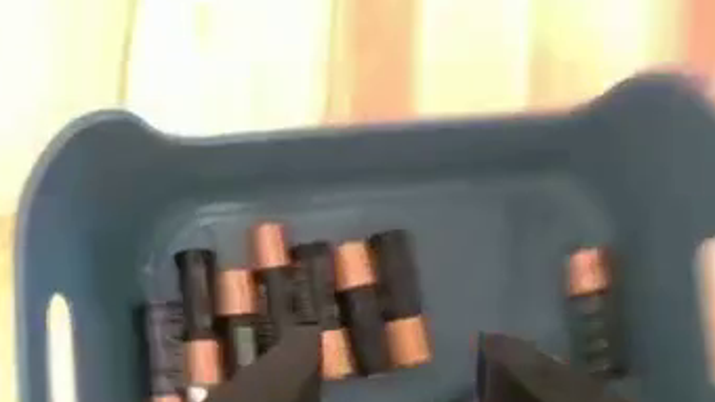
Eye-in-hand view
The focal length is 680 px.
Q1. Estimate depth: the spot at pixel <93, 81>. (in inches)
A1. Maybe 10.1 inches.

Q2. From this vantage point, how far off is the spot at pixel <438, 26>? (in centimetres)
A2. Estimated at 27.0 centimetres.

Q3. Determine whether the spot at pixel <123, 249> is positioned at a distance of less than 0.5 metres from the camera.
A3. Yes.

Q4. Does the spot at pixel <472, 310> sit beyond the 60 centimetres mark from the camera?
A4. No.

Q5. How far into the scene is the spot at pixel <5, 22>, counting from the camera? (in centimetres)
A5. Close to 25.7 centimetres.

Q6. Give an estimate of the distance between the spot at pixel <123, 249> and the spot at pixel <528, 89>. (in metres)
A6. About 0.163 metres, straight-line.

